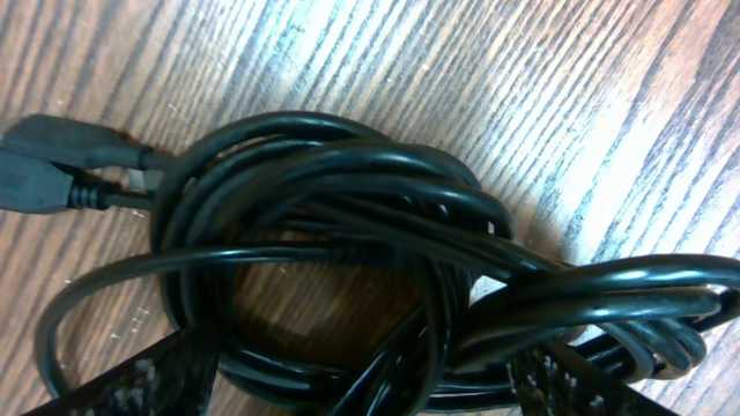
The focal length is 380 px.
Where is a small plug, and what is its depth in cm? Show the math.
Location: (67, 142)
Edge pixels: (84, 167), (93, 124)
Apparent size = √((93 − 84)² + (167 − 124)²) = 44 px
Real size ≈ 1.2 cm
Depth = focal length × real size ÷ apparent size = 380 × 1.2 ÷ 44 = 10.4 cm
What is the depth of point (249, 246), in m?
0.095
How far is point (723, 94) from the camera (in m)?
0.103
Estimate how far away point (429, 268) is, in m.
0.094
